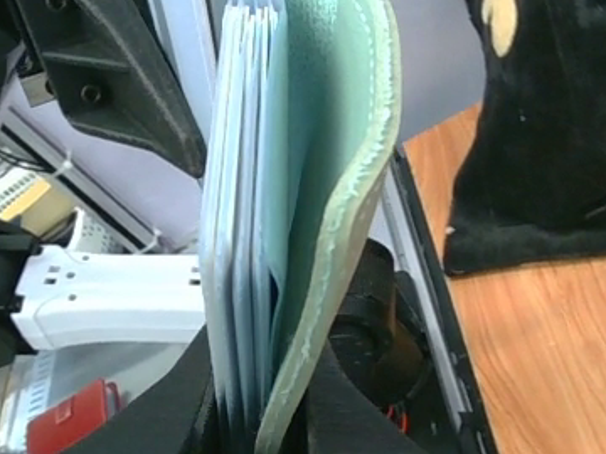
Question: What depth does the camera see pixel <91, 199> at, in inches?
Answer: approximately 31.1 in

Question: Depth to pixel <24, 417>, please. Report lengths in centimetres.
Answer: approximately 82.4 cm

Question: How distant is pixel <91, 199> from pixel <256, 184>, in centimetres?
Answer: approximately 73.4 cm

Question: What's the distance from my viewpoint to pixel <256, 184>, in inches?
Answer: approximately 3.6 in

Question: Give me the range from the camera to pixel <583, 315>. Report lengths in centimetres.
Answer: approximately 52.1 cm

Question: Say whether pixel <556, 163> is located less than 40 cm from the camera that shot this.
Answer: no

